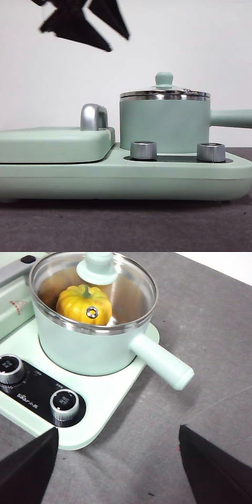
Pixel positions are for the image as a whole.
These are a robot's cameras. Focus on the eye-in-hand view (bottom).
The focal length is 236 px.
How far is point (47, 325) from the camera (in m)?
0.276
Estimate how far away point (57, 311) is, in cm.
34.4
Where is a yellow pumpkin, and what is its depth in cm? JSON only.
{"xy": [83, 304], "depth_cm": 32.8}
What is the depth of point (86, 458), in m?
0.317
